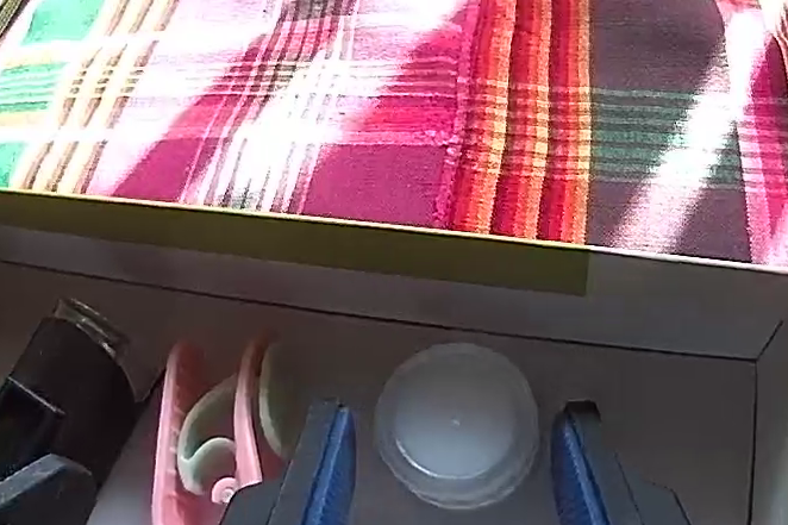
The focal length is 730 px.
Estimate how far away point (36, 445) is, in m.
0.12
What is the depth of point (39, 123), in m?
0.20
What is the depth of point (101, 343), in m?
0.13
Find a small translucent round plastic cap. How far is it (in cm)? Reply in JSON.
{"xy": [458, 439], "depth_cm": 11.5}
